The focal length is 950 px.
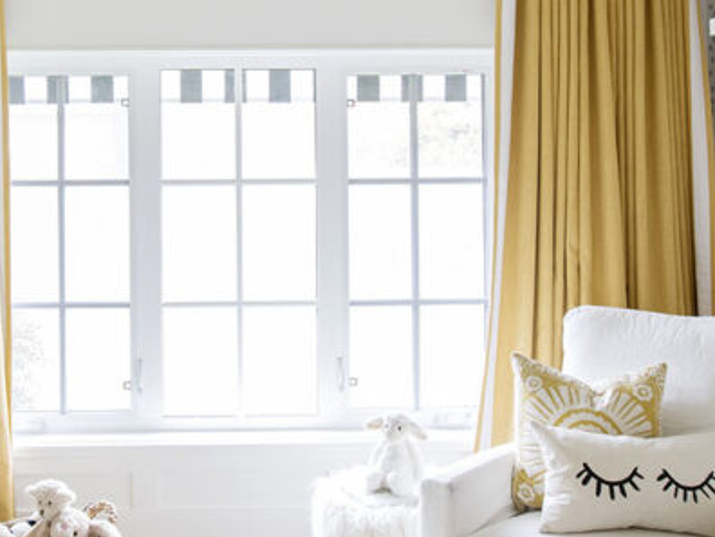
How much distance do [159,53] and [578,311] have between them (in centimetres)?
151

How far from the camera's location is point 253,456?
3.12 m

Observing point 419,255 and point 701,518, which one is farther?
point 419,255

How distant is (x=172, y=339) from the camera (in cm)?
318

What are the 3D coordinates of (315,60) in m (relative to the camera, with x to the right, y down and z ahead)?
(-0.15, -0.70, 3.11)

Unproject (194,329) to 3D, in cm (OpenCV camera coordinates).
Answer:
(-55, 20, 319)

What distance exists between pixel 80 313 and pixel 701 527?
1917mm

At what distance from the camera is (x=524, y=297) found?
10.1 feet

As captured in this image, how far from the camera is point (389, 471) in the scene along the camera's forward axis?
258 centimetres

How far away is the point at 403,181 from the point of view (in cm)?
323

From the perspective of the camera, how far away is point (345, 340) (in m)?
3.26

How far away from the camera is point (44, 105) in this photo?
3034mm

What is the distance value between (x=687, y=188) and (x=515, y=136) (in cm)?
56

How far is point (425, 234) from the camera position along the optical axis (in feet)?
10.7

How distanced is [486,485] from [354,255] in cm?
108

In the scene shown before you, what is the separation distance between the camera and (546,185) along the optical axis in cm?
303

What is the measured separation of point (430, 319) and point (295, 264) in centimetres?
49

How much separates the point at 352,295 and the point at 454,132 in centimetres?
65

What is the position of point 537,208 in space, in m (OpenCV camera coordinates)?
(0.55, -0.20, 3.04)

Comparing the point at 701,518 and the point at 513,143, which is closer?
the point at 701,518

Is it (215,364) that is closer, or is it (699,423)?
(699,423)
